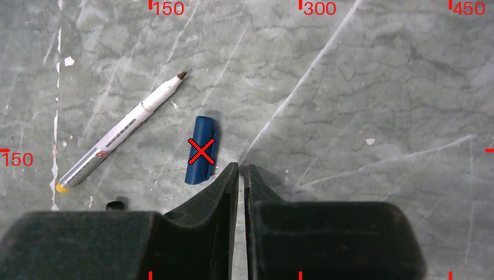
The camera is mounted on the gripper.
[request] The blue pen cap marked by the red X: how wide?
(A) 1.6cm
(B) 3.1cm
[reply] (A)
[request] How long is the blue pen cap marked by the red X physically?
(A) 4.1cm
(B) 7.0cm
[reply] (A)
